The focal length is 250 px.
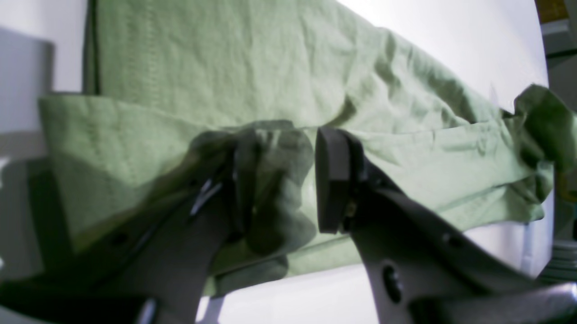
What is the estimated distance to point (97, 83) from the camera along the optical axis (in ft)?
0.33

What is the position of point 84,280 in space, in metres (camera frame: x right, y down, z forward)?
(-0.043, 0.024, 0.050)

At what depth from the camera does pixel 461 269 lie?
51 mm

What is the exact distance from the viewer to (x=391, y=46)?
0.636ft

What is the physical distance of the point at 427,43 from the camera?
0.28m

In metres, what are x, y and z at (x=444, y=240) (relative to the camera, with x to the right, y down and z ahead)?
(0.037, 0.018, 0.059)

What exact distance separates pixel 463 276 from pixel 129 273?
72 millimetres

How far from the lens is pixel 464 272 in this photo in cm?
5.1

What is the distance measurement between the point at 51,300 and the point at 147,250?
0.02 meters

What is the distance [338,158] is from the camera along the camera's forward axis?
0.09m

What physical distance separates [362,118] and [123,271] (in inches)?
6.35

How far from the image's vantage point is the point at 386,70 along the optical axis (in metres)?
0.19

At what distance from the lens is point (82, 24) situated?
0.343ft

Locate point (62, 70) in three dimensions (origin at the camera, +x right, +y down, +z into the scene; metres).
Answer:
(-0.098, -0.040, 0.103)

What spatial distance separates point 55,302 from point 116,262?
13mm

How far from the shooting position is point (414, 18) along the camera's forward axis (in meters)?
0.26
